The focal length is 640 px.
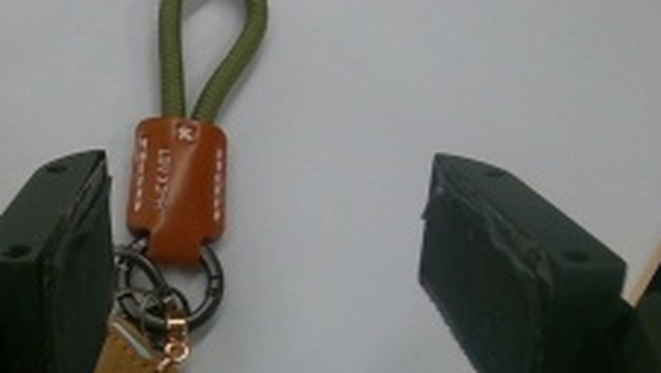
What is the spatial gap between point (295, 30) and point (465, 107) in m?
0.06

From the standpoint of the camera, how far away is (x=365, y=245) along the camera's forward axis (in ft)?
0.61

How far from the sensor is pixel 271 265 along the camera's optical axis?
0.574 feet

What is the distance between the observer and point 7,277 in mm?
70

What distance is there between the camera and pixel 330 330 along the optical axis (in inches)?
6.80

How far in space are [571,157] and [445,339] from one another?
84 millimetres

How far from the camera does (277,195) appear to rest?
0.18 meters

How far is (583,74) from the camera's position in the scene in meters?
0.25

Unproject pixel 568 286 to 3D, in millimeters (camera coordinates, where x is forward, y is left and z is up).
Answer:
(80, -28, -12)

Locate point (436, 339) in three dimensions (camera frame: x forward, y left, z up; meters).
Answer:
(0.182, -0.029, -0.043)

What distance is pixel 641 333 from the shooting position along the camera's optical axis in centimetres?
7.6

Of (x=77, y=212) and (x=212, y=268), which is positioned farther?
(x=212, y=268)

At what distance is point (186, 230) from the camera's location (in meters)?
0.16

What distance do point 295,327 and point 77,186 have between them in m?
0.09

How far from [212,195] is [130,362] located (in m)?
0.05

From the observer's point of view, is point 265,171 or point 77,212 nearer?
point 77,212

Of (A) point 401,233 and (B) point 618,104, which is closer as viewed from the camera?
(A) point 401,233
